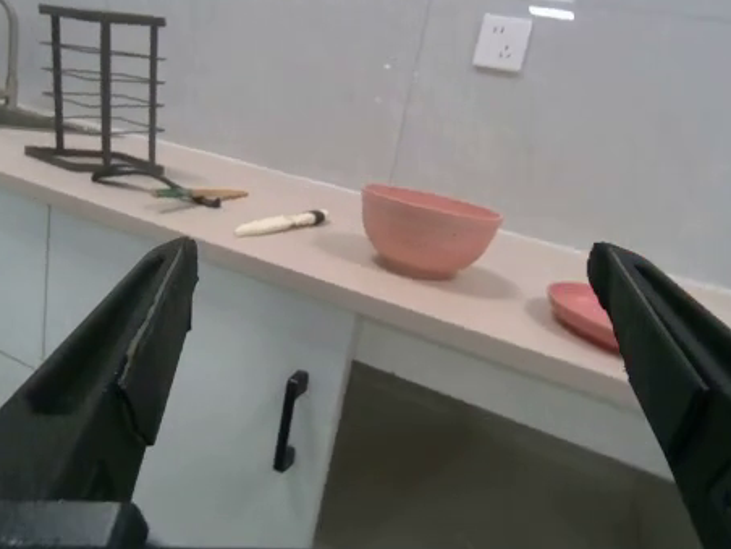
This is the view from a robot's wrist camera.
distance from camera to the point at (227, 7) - 1.133 m.
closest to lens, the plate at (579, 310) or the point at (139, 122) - The plate at (579, 310).
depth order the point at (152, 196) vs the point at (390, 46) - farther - The point at (390, 46).
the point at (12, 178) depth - 0.603 m.
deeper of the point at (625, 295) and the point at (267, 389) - The point at (267, 389).
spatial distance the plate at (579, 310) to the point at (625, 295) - 0.435 m.
